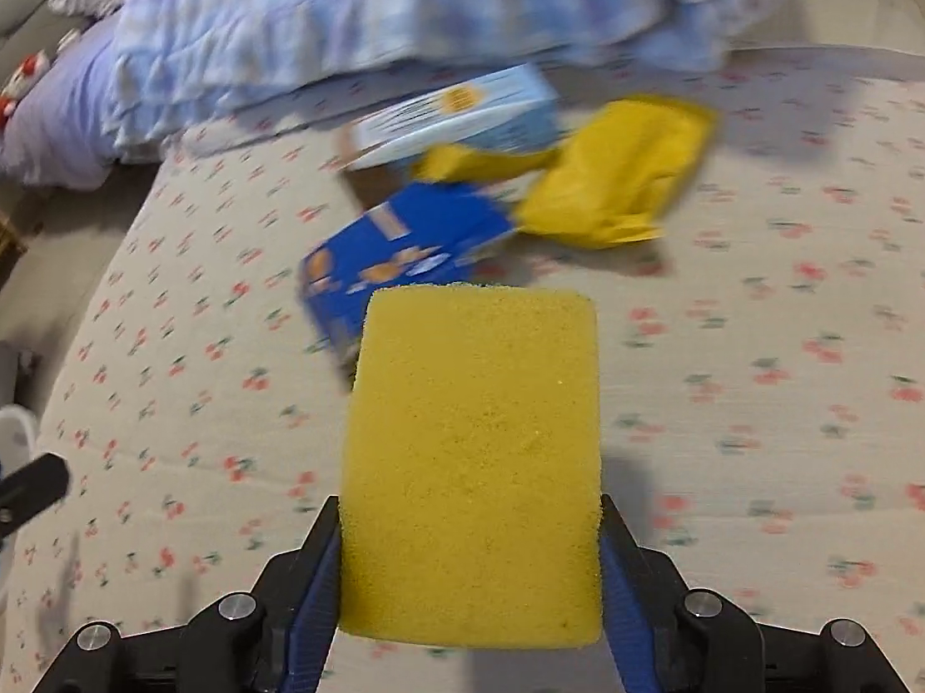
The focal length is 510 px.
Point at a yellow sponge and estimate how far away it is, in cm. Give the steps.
Position in the image: (469, 456)
Opposite edges: (341, 467), (600, 467)
Size in pixels = 600 - 341 = 259 px
True size: about 5.8 cm
Distance = focal length * true size / size in pixels = 510 * 5.8 / 259 = 11.4 cm
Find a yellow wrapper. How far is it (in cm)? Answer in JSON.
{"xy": [616, 180], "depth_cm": 22.0}
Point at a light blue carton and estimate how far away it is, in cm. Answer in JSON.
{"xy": [457, 115], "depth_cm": 24.3}
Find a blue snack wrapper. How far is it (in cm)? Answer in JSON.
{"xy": [408, 258], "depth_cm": 21.9}
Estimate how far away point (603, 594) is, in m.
0.10
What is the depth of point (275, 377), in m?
0.24
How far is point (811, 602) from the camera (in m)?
0.14
